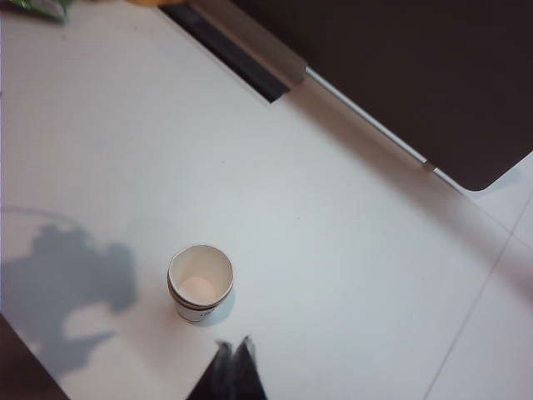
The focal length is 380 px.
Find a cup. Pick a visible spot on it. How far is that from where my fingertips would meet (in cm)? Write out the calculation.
Where the fingertips would meet: at (235, 346), depth ≈ 9.6 cm
Cup: at (201, 270), depth ≈ 50.5 cm
Forward = object depth − fingertip depth = 50.5 − 9.6 = 40.9 cm
Right of the fingertips ≈ -8.5 cm
Down from the fingertips ≈ 5.8 cm
Distance = √(forward² + right² + down²) = √(40.9² + (-8.5)² + 5.8²) = 42.2 cm
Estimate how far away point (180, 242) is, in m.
0.565
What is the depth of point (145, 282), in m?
0.523
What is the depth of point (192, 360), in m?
0.486
